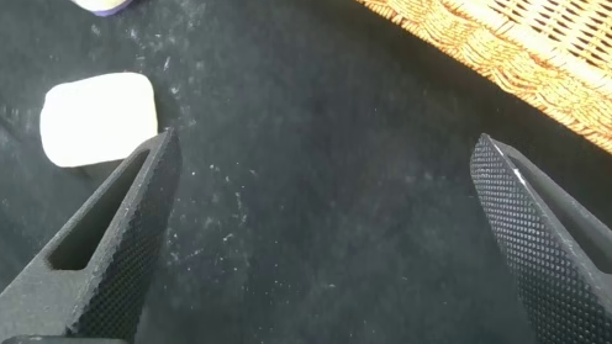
The z-distance from the camera to the surface at column 375, row 167 is 0.276m.
The range from the camera to the surface at column 473, row 83 is 0.270m.
Measured from the camera, the surface at column 56, row 114 is 0.290m away.
Measured point to point, the surface at column 17, row 36 and the surface at column 56, row 114 are 0.092m apart.
The surface at column 420, row 54 lies at roughly 0.276m from the camera.
Seen from the camera, the surface at column 17, row 36 lies at a depth of 0.320m.
From the lens, the surface at column 455, row 340 is about 0.261m away.
Measured point to point, the surface at column 64, row 63 and the surface at column 455, row 340 are 0.355m apart.
